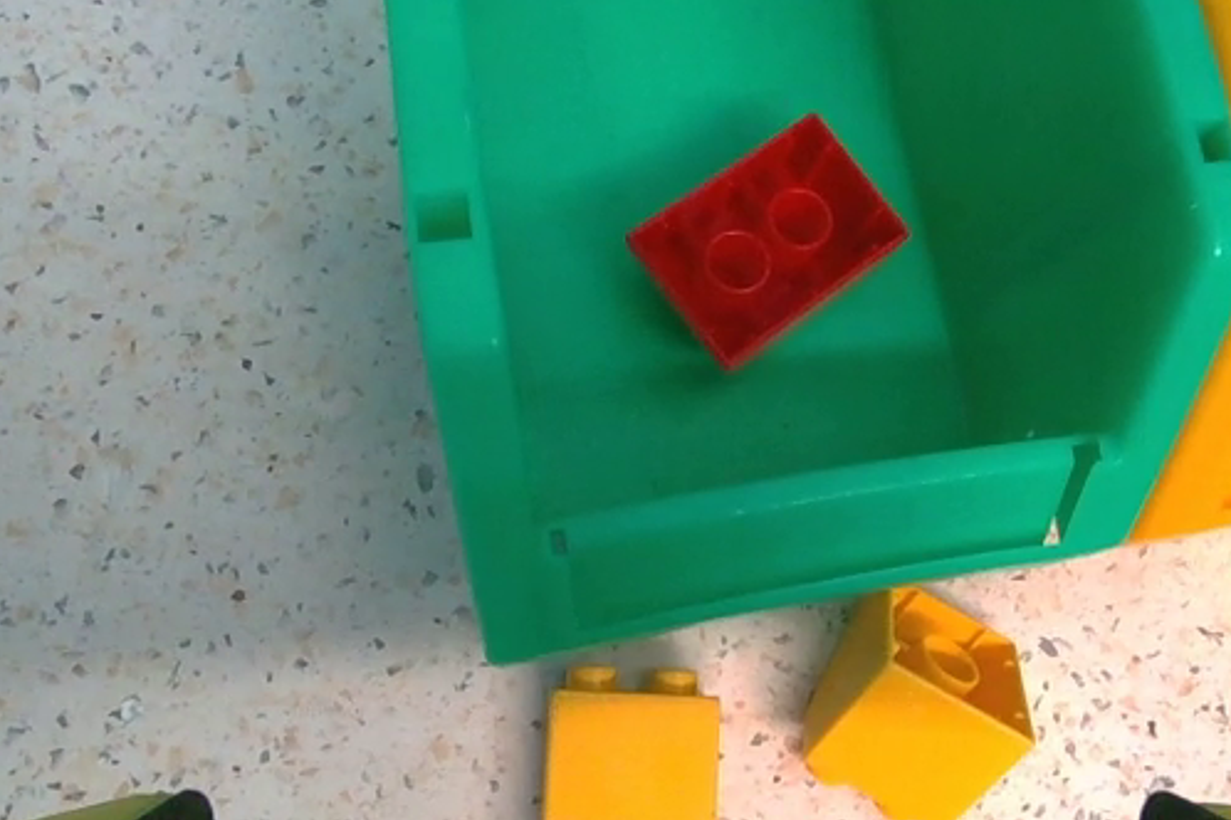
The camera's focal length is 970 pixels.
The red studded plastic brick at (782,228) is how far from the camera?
19 centimetres
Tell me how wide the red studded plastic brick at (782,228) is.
3 centimetres
